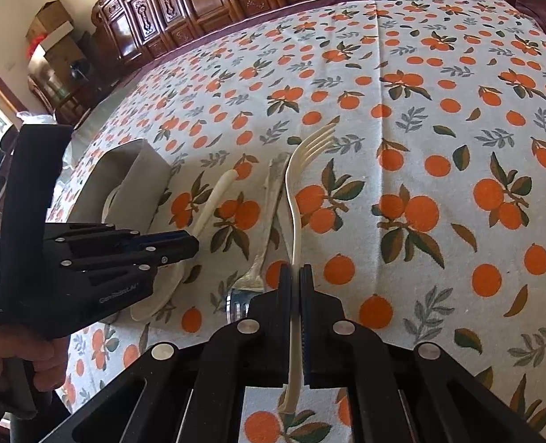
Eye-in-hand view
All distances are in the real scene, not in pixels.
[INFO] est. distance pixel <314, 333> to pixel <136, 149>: 32.5 cm.
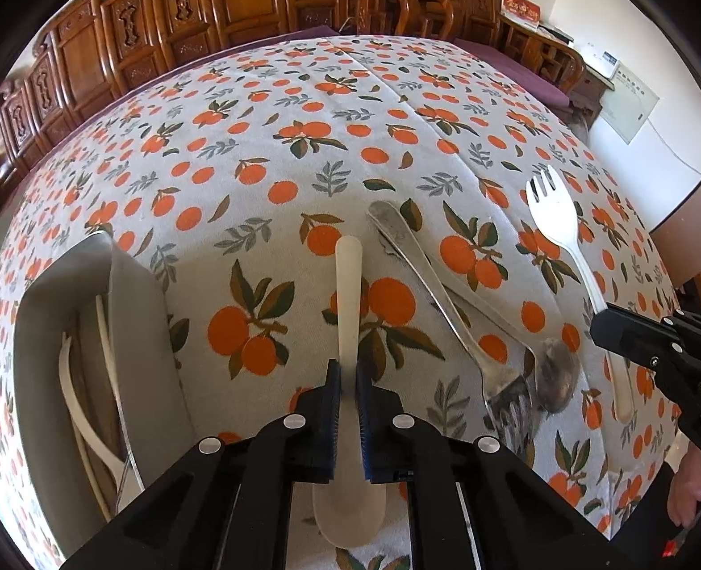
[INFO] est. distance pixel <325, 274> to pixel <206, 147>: 17.4 cm.
